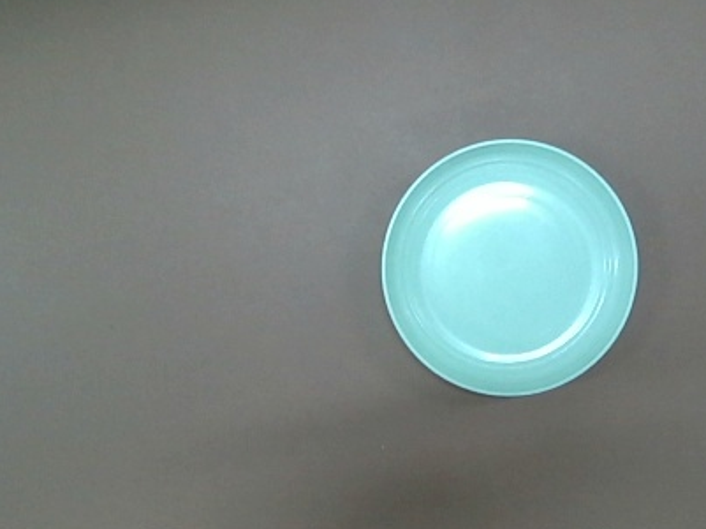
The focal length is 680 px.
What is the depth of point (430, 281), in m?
0.542
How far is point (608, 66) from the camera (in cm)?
54.0
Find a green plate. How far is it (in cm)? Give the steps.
Position in the image: (509, 254)
Endpoints: (382, 268), (638, 268)
Span in the image = 638 − 382 = 256 px
Physical span ≈ 19.6 cm
Distance = focal length × physical span / span in the image = 680 × 19.6 / 256 = 52.1 cm
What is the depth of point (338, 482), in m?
0.558
